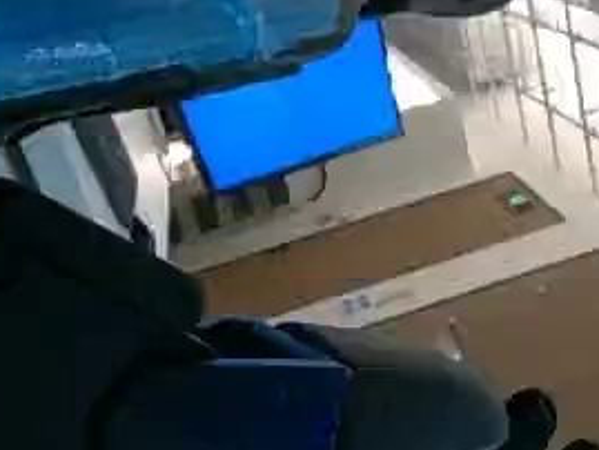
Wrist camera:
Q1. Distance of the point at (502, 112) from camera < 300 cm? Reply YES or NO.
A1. NO

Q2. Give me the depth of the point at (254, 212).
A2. 498.5 cm

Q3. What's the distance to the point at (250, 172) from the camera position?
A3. 147.1 cm

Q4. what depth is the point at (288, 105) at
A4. 142.2 cm

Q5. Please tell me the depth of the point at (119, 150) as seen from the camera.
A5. 136.9 cm

